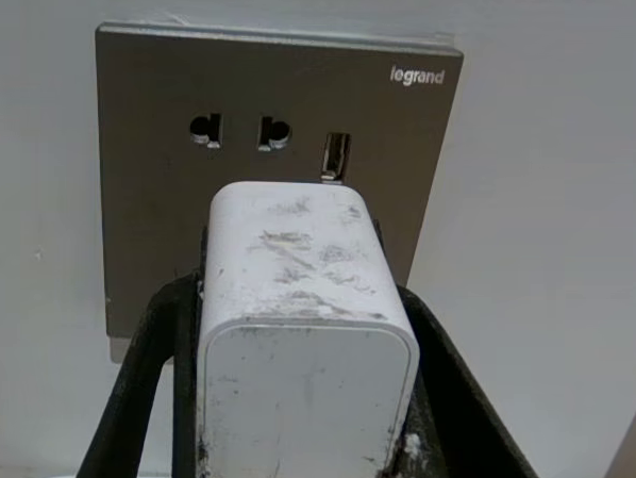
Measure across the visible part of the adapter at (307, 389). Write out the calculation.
Physical size ~ 3.1 cm
Edges: (196, 388), (411, 391)
Size in pixels = sqrt((411 - 196)**2 + (391 - 388)**2) = 215 px
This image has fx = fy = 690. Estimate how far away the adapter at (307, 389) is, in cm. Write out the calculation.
Depth = focal length * physical size / size in pixels = 690 * 3.1 / 215 = 9.9 cm
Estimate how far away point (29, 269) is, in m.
0.205
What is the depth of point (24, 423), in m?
0.239
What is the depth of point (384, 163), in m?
0.178
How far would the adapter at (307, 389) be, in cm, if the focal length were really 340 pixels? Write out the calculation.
Depth = focal length * physical size / size in pixels = 340 * 3.1 / 215 = 4.9 cm
